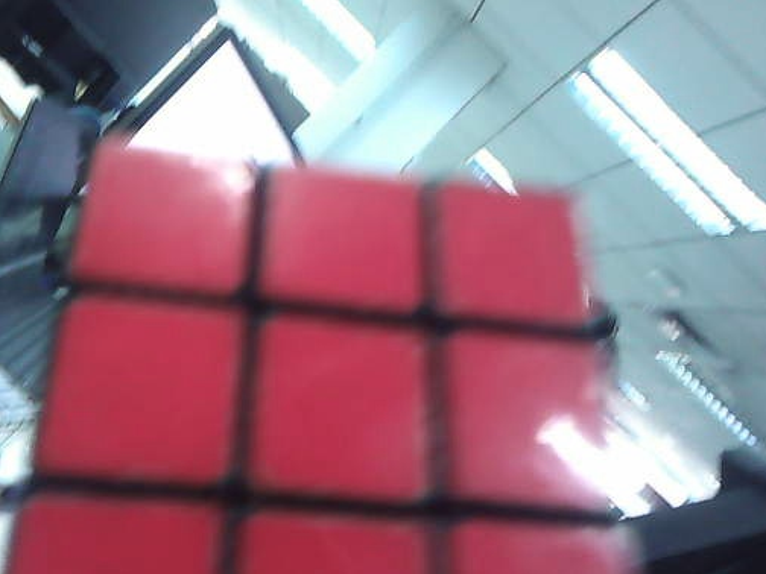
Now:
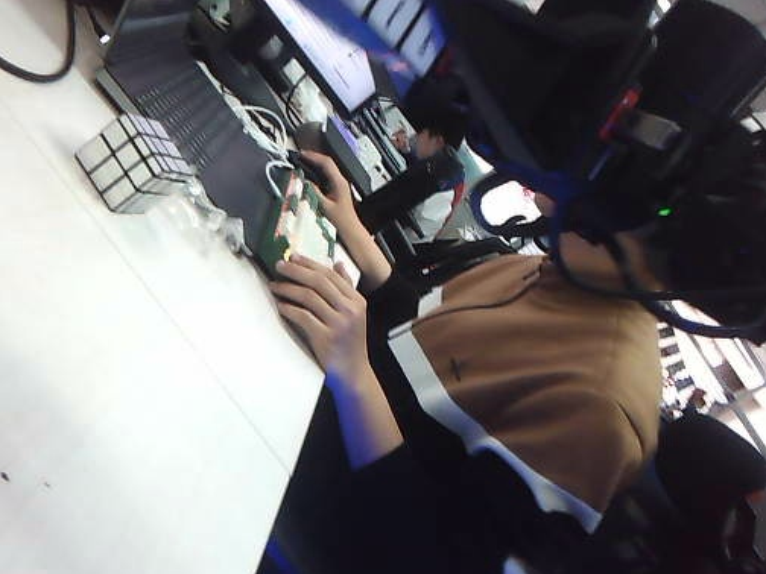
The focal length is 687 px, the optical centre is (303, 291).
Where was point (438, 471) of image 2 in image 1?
out of view
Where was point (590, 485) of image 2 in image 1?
out of view
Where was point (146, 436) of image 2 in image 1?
out of view
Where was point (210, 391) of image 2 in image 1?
out of view
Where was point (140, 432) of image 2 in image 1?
out of view
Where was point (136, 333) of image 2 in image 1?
out of view
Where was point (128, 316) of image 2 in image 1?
out of view
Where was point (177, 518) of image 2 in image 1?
out of view
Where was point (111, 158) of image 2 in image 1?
out of view
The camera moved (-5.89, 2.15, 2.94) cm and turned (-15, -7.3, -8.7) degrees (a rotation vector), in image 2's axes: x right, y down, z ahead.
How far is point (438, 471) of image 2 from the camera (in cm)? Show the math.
In image 1: out of view, so can't triangulate
Depth by eye ~ 79.4 cm
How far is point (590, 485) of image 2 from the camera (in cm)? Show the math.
In image 1: out of view, so can't triangulate
Depth by eye ~ 70.6 cm
